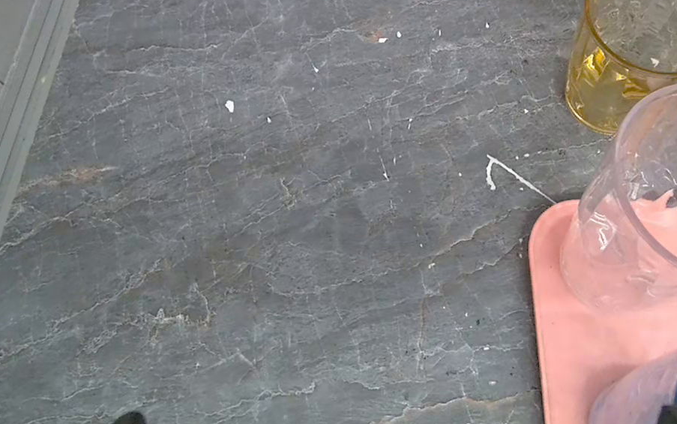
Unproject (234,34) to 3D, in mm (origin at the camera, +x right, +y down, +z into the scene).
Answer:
(-84, -139, 419)

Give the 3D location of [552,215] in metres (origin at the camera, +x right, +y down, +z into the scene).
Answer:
(0.144, 0.001, 0.323)

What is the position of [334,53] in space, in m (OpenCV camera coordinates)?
(-0.002, -0.121, 0.399)

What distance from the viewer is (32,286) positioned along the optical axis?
37.4 cm

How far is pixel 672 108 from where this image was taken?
0.20 metres

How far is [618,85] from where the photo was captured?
0.28m

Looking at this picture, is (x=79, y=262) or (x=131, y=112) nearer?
(x=79, y=262)

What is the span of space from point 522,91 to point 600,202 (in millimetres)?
170

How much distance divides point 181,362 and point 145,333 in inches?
1.22

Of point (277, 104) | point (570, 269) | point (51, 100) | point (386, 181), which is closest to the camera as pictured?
point (570, 269)

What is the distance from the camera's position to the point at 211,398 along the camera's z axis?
33.2cm

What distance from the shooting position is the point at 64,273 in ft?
1.23

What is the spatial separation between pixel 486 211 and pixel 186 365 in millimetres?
215

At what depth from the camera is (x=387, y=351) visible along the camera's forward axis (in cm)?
32.3

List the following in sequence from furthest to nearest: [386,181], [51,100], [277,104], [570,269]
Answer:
1. [51,100]
2. [277,104]
3. [386,181]
4. [570,269]

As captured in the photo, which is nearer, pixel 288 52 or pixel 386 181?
pixel 386 181

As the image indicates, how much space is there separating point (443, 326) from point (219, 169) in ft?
0.63

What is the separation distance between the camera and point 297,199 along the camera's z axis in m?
0.36

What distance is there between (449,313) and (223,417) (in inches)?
5.88

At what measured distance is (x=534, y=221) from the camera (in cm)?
33.2

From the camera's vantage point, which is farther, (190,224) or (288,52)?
(288,52)

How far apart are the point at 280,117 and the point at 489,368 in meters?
0.22

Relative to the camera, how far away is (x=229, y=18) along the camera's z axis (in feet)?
1.39
